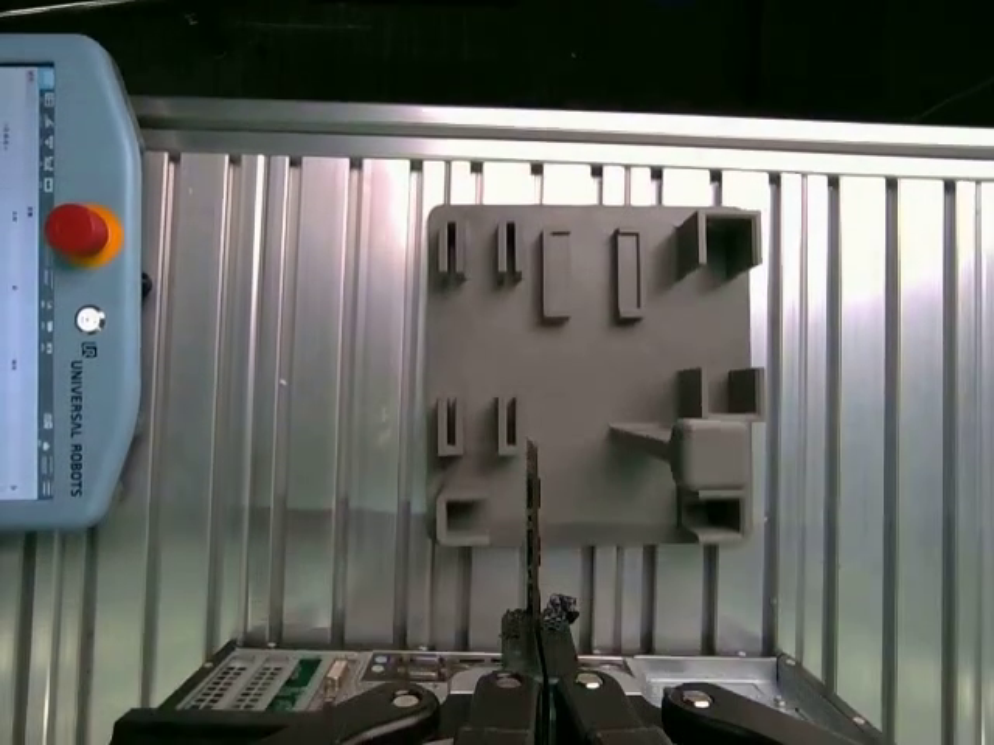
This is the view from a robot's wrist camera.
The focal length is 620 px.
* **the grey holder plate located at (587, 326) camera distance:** 39.3 centimetres
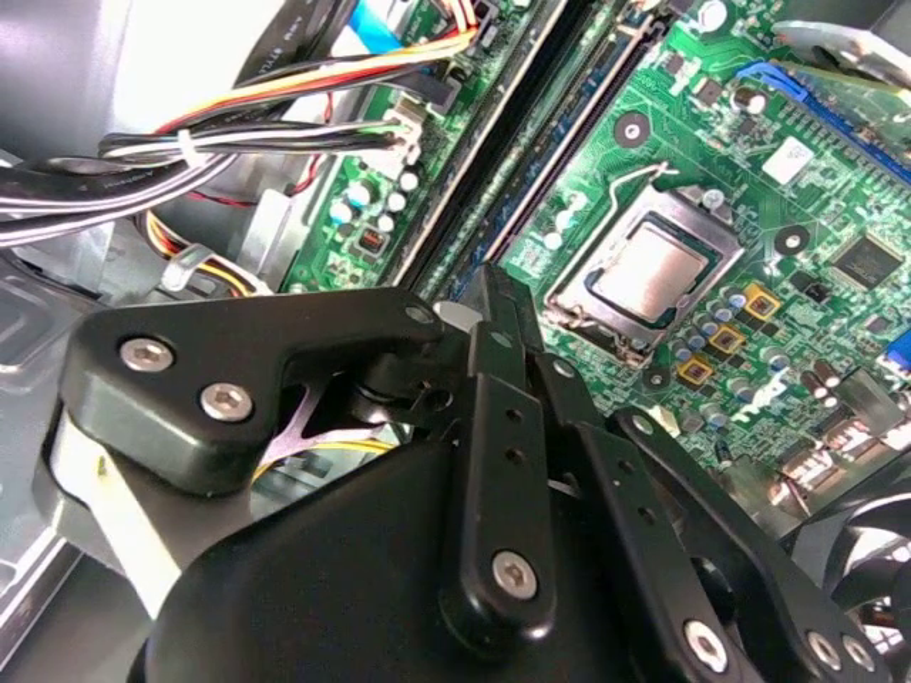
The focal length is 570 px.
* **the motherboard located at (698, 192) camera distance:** 19.6 centimetres
